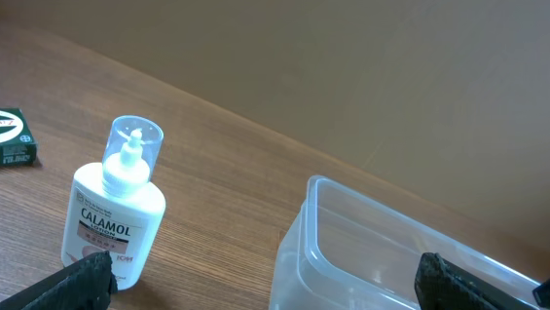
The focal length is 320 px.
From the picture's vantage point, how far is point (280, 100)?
60.1 centimetres

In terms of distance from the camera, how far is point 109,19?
1.745ft

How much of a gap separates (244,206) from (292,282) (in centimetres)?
16.2

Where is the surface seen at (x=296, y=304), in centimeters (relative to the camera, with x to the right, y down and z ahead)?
(1.7, 12.0, 25.2)

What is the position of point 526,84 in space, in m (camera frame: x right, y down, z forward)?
(0.455, -0.128, 0.579)

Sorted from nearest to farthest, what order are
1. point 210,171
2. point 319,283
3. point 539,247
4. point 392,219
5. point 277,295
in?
point 319,283, point 277,295, point 392,219, point 210,171, point 539,247

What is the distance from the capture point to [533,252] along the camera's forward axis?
728 mm

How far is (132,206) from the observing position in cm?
19.4

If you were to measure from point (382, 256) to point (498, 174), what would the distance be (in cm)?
47.4

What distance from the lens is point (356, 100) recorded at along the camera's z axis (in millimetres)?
600

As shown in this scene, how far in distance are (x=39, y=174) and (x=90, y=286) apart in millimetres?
276

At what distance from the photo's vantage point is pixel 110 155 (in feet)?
0.625

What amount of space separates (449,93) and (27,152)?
64.1 centimetres

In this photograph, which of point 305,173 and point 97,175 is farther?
point 305,173

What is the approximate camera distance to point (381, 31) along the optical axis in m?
0.537

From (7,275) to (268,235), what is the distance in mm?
239

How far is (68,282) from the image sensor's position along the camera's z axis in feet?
0.241

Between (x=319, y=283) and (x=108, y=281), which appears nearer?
(x=108, y=281)

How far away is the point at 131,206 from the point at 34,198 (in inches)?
5.72

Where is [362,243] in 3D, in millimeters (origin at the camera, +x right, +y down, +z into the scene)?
(101, 101, 365)

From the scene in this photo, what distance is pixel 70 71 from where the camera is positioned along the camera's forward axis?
46.9 centimetres

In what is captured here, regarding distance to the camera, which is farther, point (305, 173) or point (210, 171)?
point (305, 173)

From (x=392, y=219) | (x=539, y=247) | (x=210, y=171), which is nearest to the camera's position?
(x=392, y=219)
